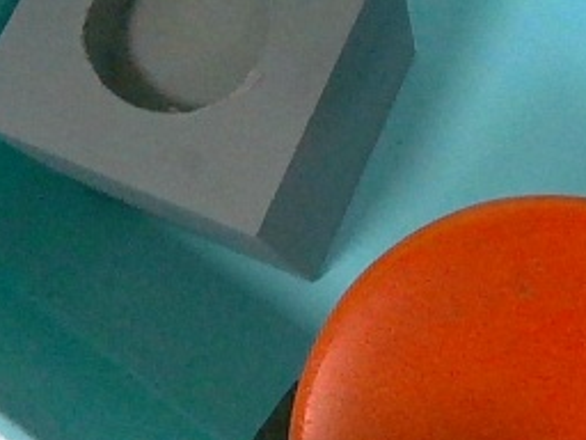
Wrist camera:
The additional distance from the camera to the spot at (30, 285), beyond the spot at (333, 115), is 6.6 cm.
Of the spot at (202, 44) and the spot at (111, 285), nearest the camera position is the spot at (202, 44).
From where the picture was taken, the spot at (88, 255) is about 32.3 cm away.
The spot at (140, 287) is at a depth of 31.7 cm.
